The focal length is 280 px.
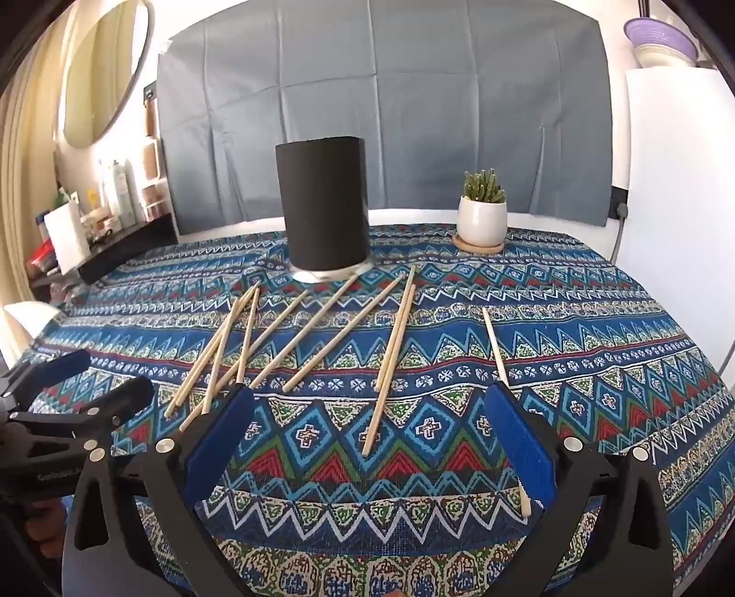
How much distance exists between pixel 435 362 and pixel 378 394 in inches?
2.00

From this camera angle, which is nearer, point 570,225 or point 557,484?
point 557,484

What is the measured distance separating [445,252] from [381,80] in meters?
0.39

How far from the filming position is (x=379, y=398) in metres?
0.17

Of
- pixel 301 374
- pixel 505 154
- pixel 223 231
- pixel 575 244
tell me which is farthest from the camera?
pixel 223 231

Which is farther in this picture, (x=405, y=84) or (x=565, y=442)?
(x=405, y=84)

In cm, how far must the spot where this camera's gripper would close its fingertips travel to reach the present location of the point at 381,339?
10.1

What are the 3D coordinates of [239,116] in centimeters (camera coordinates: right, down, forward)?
(-29.0, -43.2, 49.1)

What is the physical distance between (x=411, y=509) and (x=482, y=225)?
14.13 inches

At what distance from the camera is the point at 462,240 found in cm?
40.3

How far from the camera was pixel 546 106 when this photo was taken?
1.336 feet

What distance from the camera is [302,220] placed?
300mm

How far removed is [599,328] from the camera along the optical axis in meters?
0.21

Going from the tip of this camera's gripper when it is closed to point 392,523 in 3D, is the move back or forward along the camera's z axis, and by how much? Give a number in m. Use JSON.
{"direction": "back", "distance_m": 0.025}

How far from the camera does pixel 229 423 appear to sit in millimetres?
84

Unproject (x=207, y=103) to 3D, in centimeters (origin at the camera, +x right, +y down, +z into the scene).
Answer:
(-38.1, -48.8, 46.9)

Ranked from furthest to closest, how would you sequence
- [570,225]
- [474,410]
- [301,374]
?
[570,225]
[301,374]
[474,410]

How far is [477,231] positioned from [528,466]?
36.0 centimetres

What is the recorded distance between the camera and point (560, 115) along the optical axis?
410 millimetres

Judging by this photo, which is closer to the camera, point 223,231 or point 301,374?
point 301,374

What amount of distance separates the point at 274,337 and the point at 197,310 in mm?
130

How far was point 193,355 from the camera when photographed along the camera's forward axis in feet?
0.72

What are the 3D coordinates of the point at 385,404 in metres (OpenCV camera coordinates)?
(0.012, 0.063, 0.173)

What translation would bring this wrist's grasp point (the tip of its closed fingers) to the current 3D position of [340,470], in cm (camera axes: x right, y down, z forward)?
(-1.5, 5.2, 0.4)

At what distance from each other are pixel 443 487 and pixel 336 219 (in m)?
0.27

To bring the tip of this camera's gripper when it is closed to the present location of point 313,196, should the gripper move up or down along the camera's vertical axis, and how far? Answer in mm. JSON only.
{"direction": "up", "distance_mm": 153}

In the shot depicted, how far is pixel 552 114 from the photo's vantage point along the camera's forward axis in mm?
414
